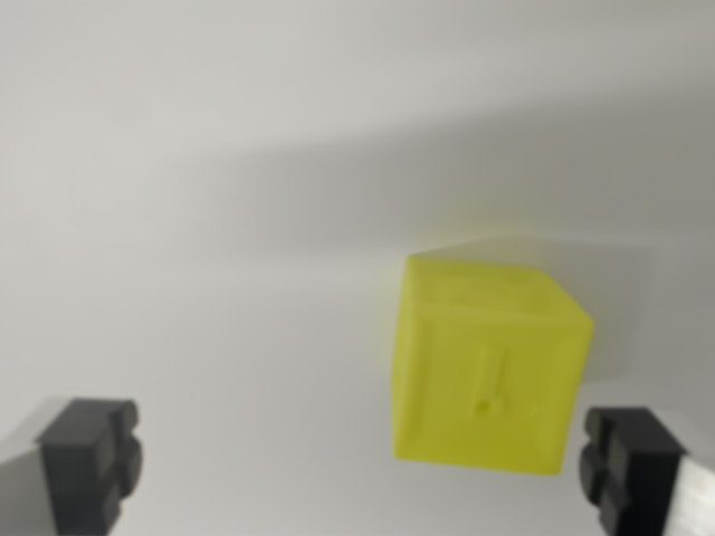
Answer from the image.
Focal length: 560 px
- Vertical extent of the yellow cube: 5.3 cm
